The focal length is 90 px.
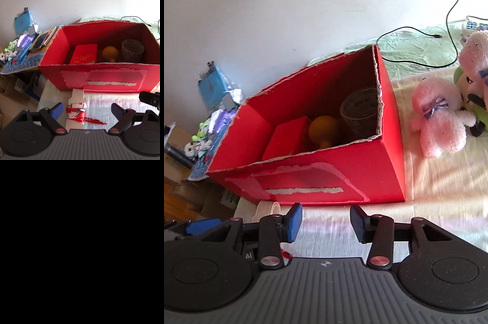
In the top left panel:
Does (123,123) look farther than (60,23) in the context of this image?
No

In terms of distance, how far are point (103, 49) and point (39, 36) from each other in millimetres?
540

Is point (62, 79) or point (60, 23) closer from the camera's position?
point (62, 79)

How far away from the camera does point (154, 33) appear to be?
35.4 centimetres

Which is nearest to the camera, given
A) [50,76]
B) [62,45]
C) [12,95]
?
[50,76]

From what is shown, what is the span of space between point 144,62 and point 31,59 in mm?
569

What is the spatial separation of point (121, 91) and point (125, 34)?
204mm

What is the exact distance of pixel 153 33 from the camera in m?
0.355

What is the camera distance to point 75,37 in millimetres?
327

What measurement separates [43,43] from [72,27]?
272 millimetres

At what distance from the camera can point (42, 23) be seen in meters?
0.679

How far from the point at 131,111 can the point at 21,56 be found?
0.649m

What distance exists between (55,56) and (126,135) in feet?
0.884

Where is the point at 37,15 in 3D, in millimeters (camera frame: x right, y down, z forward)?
(-397, -575, 609)

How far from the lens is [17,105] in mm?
1286

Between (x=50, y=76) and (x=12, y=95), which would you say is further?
(x=12, y=95)

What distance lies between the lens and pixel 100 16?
56.2cm

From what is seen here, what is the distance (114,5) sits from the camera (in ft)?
1.492

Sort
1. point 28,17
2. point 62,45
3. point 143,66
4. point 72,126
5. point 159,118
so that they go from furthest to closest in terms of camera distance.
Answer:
point 28,17 → point 62,45 → point 72,126 → point 143,66 → point 159,118

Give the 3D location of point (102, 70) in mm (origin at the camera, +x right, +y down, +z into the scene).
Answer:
(42, -18, 167)

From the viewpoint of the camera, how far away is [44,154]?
0.116 feet

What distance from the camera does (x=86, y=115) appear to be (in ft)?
0.802

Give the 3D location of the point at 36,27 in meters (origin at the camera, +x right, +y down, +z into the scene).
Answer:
(-0.402, -0.479, 0.669)
